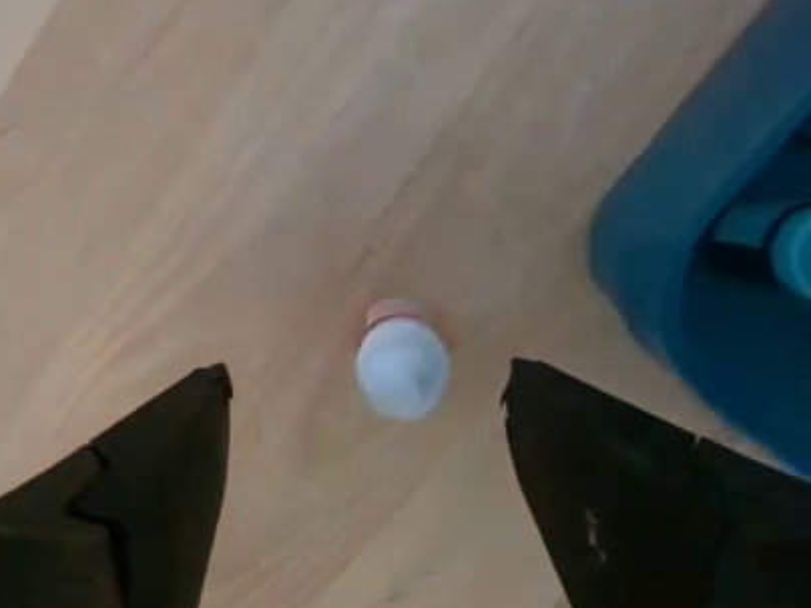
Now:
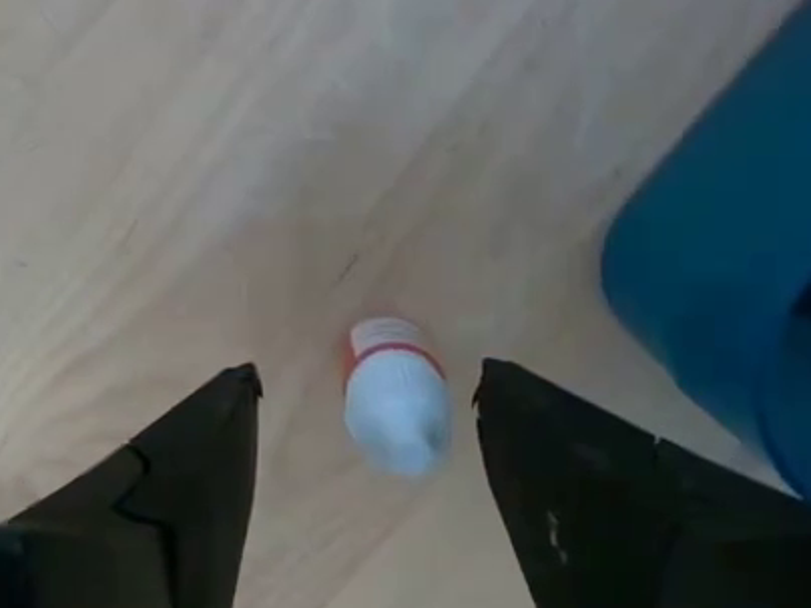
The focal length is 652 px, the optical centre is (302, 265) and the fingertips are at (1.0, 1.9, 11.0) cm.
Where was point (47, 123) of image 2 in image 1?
[111, 137]
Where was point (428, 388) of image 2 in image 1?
[424, 343]
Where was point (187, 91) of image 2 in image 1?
[227, 107]
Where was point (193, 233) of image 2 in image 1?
[232, 229]
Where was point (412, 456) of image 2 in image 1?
[410, 400]
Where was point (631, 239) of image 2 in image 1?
[610, 223]
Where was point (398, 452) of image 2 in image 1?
[399, 397]
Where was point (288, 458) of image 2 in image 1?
[315, 425]
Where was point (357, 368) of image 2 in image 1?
[368, 335]
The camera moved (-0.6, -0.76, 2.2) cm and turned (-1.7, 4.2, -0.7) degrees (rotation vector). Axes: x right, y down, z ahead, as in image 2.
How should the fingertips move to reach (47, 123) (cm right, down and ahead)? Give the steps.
In image 1: (111, 137)
Lens distortion: small
Corrected for the turn = (111, 137) rotated by (1.7, -4.2, 0.7) degrees = (58, 111)
Disparity in y = 111 - 123 = -12 px
Pixels from centre = 111 - 265 = -154 px
Depth = (focal length * move down - pixels from centre * move ahead) / disparity = (652 * (-0.76) - (-154) * 2.2) / (-12) = (-495.52 - (-338.8)) / (-12) = -156.72 / (-12) = 13.1 cm
Right of the camera = (x - centre x) * depth / focal length = (47 - 302) * 13.1 / 652 = -5.1 cm
Down from the camera = (y - centre y) * depth / focal length = (123 - 265) * 13.1 / 652 = -2.9 cm
From the fingertips = (right, down, depth) - fingertips = (-5.1, -2.9, 13.1) - (1.0, 1.9, 11.0) = (-6.1, -4.8, 2.1) cm
Between the fingers? no
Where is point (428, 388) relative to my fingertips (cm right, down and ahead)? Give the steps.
In image 1: (424, 343)
Lens distortion: small
Corrected for the turn = (424, 343) rotated by (1.7, -4.2, 0.7) degrees = (374, 324)
Disparity in y = 324 - 388 = -64 px
Pixels from centre = 324 - 265 = 59 px
Depth = (focal length * move down - pixels from centre * move ahead) / disparity = (652 * (-0.76) - 59 * 2.2) / (-64) = (-495.52 - 129.8) / (-64) = -625.32 / (-64) = 9.8 cm
Right of the camera = (x - centre x) * depth / focal length = (428 - 302) * 9.8 / 652 = 1.9 cm
Down from the camera = (y - centre y) * depth / focal length = (388 - 265) * 9.8 / 652 = 1.8 cm
From the fingertips = (right, down, depth) - fingertips = (1.9, 1.8, 9.8) - (1.0, 1.9, 11.0) = (0.9, -0.1, -1.2) cm
Between the fingers? yes
